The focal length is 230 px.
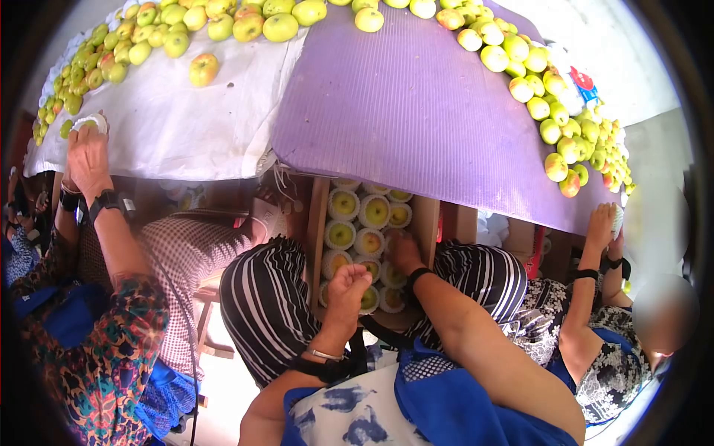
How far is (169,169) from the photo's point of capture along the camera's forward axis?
0.274 metres

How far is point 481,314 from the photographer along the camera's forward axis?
0.934 feet

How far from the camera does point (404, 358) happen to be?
275mm

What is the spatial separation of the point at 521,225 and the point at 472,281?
43.0cm

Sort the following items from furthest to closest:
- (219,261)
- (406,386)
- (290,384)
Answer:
(219,261) > (290,384) > (406,386)

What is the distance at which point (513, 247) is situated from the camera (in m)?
0.638

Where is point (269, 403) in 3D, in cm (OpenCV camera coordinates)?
(-11.5, 26.1, 23.3)

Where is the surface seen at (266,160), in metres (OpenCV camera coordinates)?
(-0.112, -0.082, 0.287)

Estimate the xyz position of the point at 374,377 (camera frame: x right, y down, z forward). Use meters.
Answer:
(0.032, 0.208, 0.250)

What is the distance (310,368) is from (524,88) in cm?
69.4

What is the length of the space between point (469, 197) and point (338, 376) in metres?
0.349

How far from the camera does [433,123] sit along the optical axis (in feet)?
1.128

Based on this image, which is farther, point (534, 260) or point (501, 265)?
point (534, 260)

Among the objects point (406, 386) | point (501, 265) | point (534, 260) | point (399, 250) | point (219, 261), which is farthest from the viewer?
point (534, 260)

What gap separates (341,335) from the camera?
295 millimetres

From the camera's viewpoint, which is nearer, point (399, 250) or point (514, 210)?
point (514, 210)

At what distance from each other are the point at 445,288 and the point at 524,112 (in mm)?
460

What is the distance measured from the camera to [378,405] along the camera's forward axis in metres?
0.199

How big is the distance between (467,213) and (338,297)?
440mm

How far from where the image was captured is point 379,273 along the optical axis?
1.932ft

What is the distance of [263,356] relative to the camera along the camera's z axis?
27.0 centimetres

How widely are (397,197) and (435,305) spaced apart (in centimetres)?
35.7

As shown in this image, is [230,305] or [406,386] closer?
[406,386]
